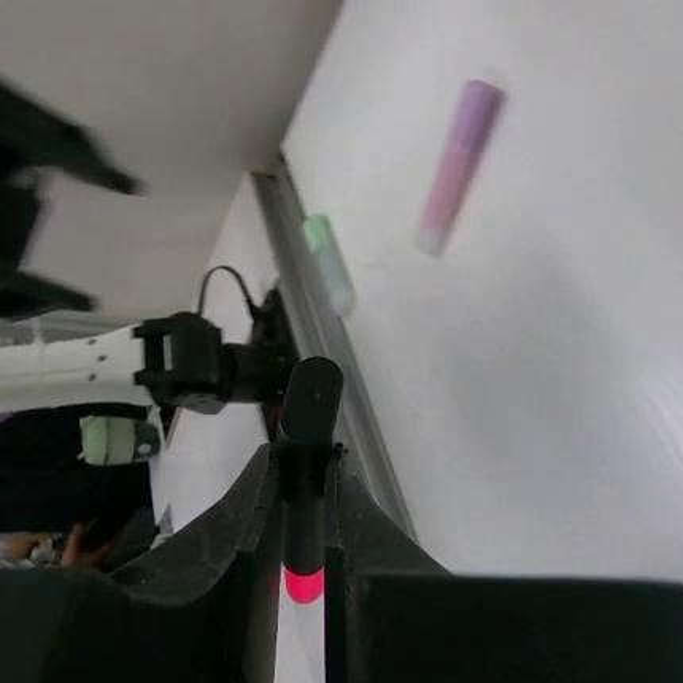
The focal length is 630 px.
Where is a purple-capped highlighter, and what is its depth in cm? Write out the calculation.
Pixel: (482, 99)
Edges: (430, 252), (487, 82)
Apparent span = sqrt((487 - 430)^2 + (252 - 82)^2) = 179 px
Real span ≈ 11.8 cm
Distance from the camera = focal length * real span / apparent span = 630 * 11.8 / 179 = 41.5 cm
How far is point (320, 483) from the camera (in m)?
0.114
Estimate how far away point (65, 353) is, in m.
0.564
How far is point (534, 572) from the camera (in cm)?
36.0
